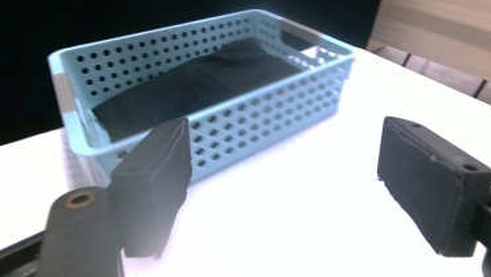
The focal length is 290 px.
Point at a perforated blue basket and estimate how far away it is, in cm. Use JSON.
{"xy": [98, 68], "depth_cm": 36.0}
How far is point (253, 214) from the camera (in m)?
0.26
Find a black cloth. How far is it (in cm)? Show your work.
Position in the image: (221, 74)
Edge pixels: (99, 120), (270, 55)
Apparent size = sqrt((270 - 99)**2 + (120 - 55)**2) = 183 px
Actual size ~ 24.6 cm
Depth = focal length * actual size / apparent size = 290 * 24.6 / 183 = 39.0 cm
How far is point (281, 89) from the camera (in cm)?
27.7
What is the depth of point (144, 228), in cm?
6.8
